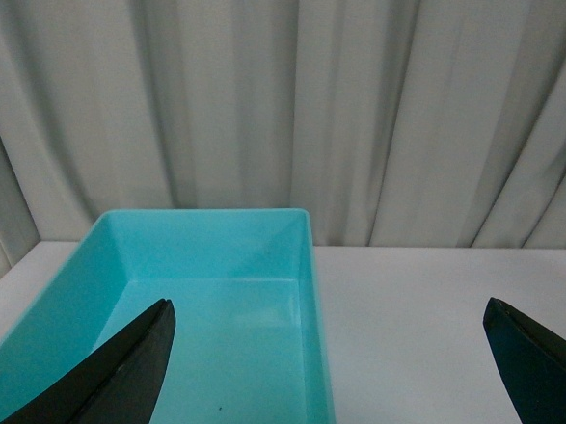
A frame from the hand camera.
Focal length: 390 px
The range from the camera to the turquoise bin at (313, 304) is 0.332 metres.
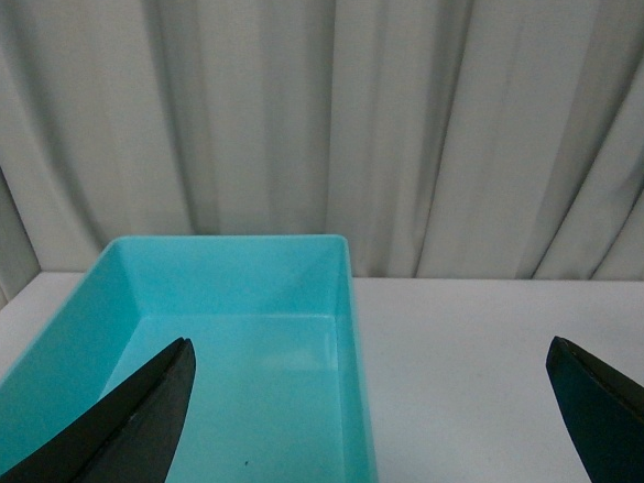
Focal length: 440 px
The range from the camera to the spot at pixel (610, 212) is 0.506 metres.
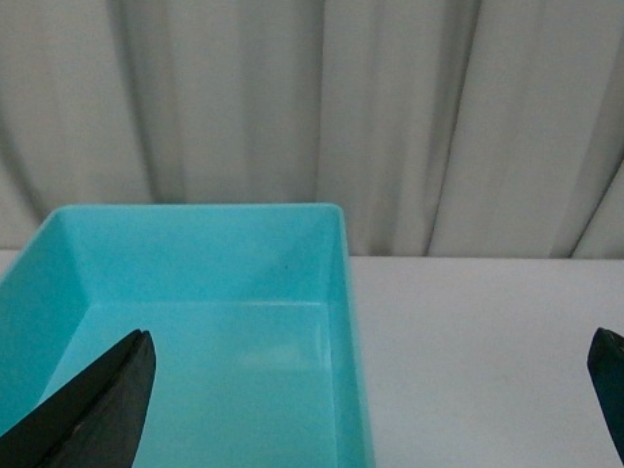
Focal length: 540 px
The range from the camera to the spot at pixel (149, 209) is 0.452 metres.
